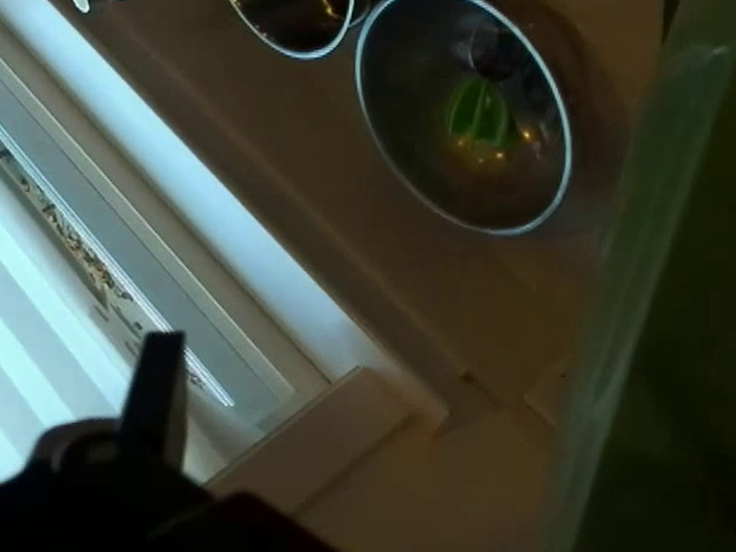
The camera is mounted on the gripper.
Input: Tell me whether pixel (110, 43) is closer to the camera than pixel (460, 540). Write 1 for yes and 0 for no.
Output: 0
Input: How much greater is the camera distance to pixel (115, 186) than to pixel (11, 398)? Report lengths in m. Number only.
Output: 0.158
Input: What's the distance to pixel (88, 457) from the camera position? Report lengths in m. Number only.
Output: 0.110
Input: Does pixel (427, 257) fall at a range of less than 0.32 m from the camera? Write 1 for yes and 0 for no.
Output: 0
Input: How far are pixel (110, 43) and pixel (460, 540) from each other? Report lengths in m. Number only.
Output: 0.547
Input: Depth to pixel (518, 429), please. Report lengths in m. Number only.
Output: 0.739
